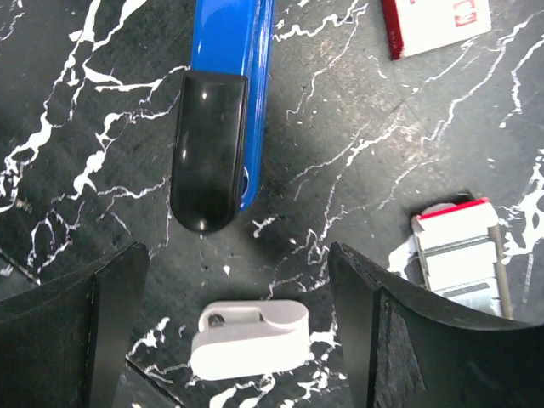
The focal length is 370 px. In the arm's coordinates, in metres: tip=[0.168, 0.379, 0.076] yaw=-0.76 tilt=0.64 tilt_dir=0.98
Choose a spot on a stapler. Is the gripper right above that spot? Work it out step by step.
Stapler: at (223, 101)
Going straight down, the gripper lands at: (252, 212)
Error right in the image ≈ -0.005 m
Error up in the image ≈ 0.059 m
Image right, in the arm's axes = (cos(yaw), sin(yaw)) = (cos(-0.76), sin(-0.76)) = (0.725, -0.689)
Image up, in the arm's axes = (-sin(yaw), cos(yaw)) = (0.689, 0.725)
Move = error right · image right + error up · image up = -0.005 · (0.725, -0.689) + 0.059 · (0.689, 0.725) = (0.037, 0.046) m
Target = tip + move = (0.168, 0.379) + (0.037, 0.046) = (0.205, 0.425) m
Length of the move = √(0.037² + 0.046²) = 0.059 m
Lined up (within 0.02 m)? 0.059 ≥ 0.02, so no
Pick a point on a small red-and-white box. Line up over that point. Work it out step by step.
Small red-and-white box: at (427, 23)
Going straight down, the gripper lands at: (252, 212)
Error right in the image ≈ 0.079 m
Error up in the image ≈ 0.093 m
Image right, in the arm's axes = (cos(yaw), sin(yaw)) = (cos(-0.76), sin(-0.76)) = (0.725, -0.689)
Image up, in the arm's axes = (-sin(yaw), cos(yaw)) = (0.689, 0.725)
Move = error right · image right + error up · image up = 0.079 · (0.725, -0.689) + 0.093 · (0.689, 0.725) = (0.121, 0.013) m
Target = tip + move = (0.168, 0.379) + (0.121, 0.013) = (0.289, 0.392) m
Length of the move = √(0.121² + 0.013²) = 0.122 m
Lined up already (within 0.02 m)? 0.122 ≥ 0.02, so no
